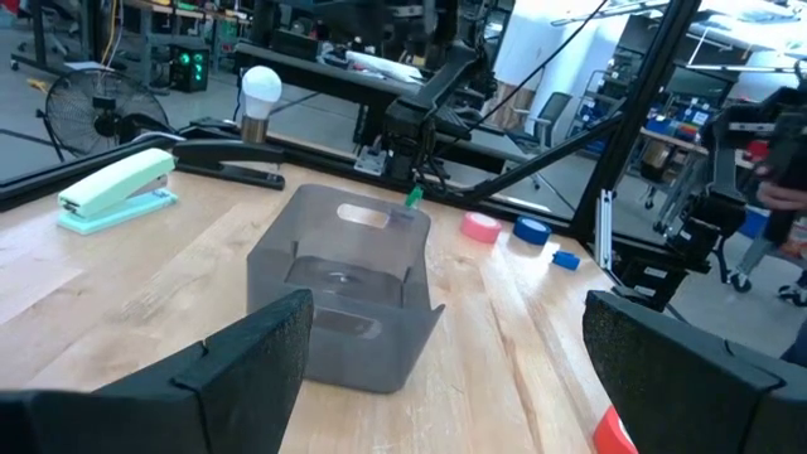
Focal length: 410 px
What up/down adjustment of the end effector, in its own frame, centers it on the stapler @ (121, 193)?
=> 0.047 m down
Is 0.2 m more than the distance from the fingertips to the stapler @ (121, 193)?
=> no
